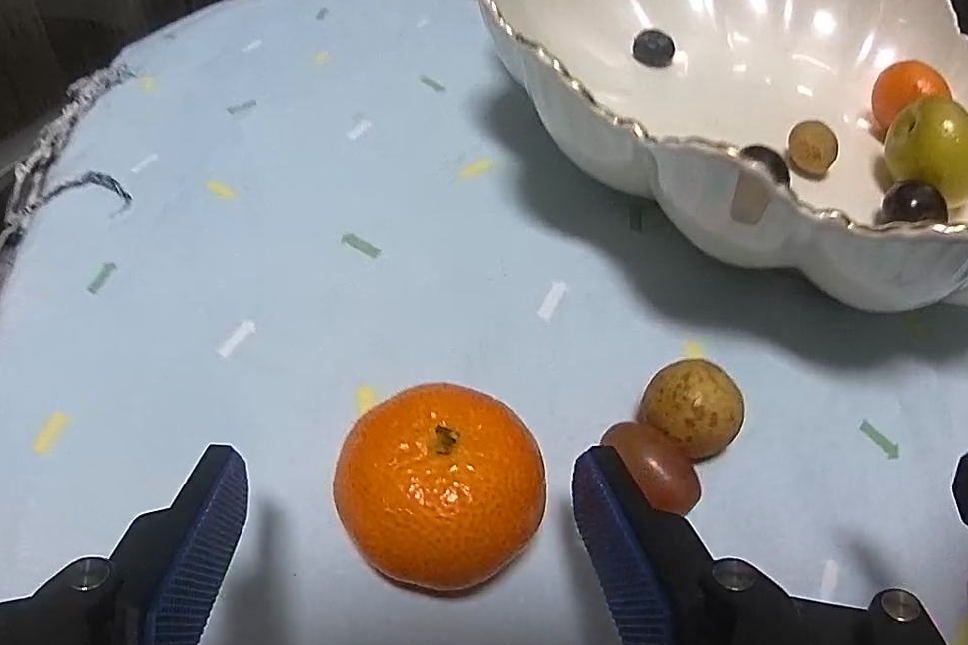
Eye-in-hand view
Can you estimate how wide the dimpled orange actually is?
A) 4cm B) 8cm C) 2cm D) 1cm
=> A
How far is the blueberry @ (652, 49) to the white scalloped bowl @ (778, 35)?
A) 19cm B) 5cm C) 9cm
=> C
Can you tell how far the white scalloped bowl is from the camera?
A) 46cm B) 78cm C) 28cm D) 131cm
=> C
